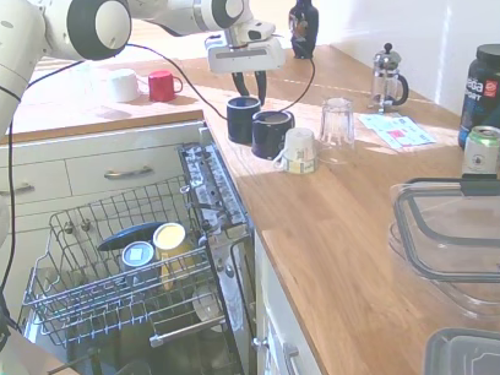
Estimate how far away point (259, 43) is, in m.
1.11
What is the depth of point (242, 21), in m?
1.10
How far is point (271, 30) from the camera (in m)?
1.10
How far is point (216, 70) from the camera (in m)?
1.22
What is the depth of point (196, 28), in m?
1.05
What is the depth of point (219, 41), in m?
1.19
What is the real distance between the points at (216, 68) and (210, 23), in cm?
20.4
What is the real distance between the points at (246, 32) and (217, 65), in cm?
14.2
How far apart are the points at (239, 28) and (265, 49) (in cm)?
7.7
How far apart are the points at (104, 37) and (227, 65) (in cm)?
54.8
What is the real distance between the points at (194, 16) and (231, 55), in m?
0.18
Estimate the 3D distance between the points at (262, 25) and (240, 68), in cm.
12.1
